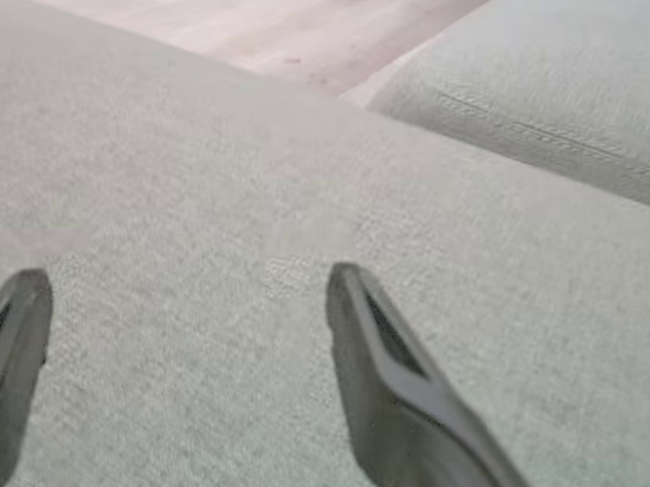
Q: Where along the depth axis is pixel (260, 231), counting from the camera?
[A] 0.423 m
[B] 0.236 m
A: B
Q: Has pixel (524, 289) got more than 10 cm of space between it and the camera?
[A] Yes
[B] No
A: A
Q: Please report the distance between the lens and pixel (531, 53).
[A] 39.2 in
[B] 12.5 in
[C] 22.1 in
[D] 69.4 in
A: C
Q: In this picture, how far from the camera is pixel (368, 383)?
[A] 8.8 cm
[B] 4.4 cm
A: A
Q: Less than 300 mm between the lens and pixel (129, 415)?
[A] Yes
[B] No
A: A
